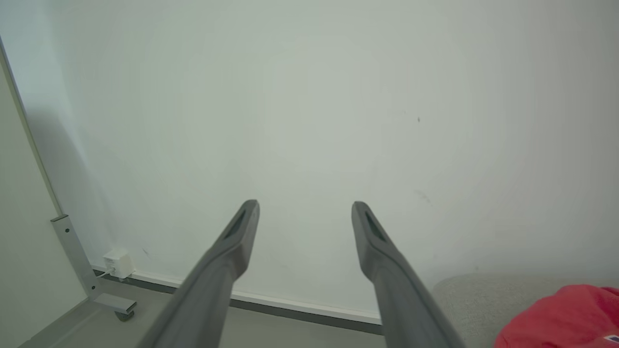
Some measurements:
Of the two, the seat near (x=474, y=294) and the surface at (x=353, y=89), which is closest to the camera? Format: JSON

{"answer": "seat near (x=474, y=294)"}

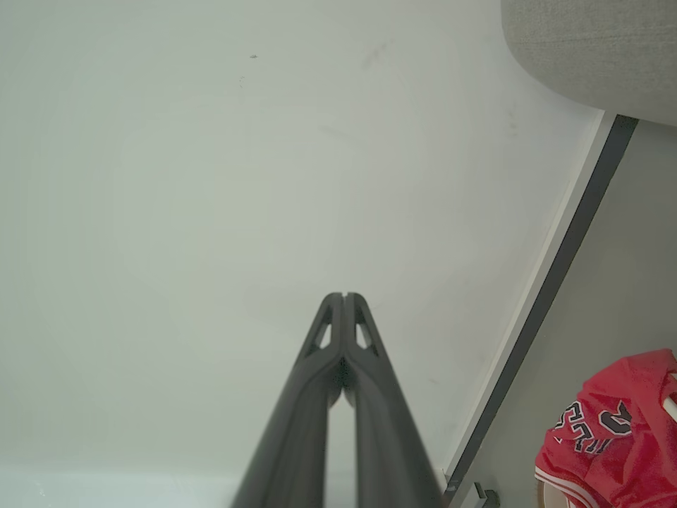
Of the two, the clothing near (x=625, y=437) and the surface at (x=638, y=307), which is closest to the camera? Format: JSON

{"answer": "clothing near (x=625, y=437)"}

